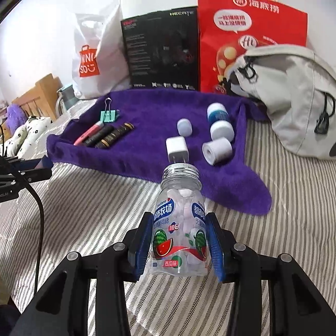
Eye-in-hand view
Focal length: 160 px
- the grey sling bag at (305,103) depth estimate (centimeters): 14.7
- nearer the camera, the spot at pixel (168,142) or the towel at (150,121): spot at pixel (168,142)
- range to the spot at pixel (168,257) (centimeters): 7.7
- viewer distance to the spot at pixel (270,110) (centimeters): 21.3
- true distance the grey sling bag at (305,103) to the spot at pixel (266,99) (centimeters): 6.7
